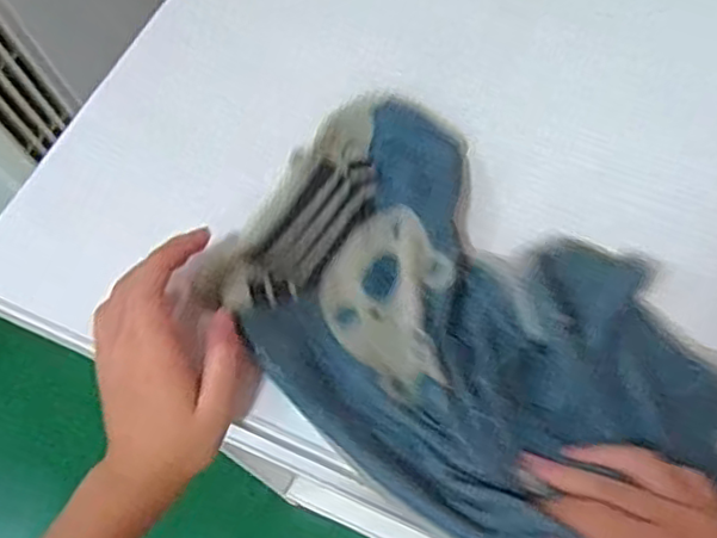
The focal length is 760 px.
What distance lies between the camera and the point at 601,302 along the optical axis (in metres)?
0.389

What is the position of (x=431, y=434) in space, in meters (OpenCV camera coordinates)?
(0.037, 0.084, 0.380)

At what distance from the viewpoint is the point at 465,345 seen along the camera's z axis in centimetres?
38.9

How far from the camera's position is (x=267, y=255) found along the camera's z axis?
1.464 ft

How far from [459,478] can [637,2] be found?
1.191 feet

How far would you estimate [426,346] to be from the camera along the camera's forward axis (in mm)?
398

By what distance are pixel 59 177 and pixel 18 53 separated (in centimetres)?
36.3

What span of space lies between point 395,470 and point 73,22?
677mm

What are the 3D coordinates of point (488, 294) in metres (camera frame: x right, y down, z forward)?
(0.069, 0.013, 0.396)

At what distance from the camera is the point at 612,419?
36.5 cm

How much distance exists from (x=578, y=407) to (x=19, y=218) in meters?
0.368

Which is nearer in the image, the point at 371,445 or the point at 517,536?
the point at 517,536

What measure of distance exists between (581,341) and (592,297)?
0.027 meters

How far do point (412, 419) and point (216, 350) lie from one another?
10.6cm

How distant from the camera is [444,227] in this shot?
42.8 cm

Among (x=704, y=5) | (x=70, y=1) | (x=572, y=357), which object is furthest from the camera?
(x=70, y=1)

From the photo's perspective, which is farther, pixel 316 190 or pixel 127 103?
pixel 127 103

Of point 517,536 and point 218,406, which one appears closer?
point 517,536

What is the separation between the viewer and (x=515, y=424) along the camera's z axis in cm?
37.1

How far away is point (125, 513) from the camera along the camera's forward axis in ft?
1.249

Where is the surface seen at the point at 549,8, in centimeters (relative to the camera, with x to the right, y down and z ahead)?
(13.6, -18.5, 53.5)

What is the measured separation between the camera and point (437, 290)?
406 millimetres

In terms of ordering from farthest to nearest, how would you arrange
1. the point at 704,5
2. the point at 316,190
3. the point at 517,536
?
the point at 704,5 → the point at 316,190 → the point at 517,536
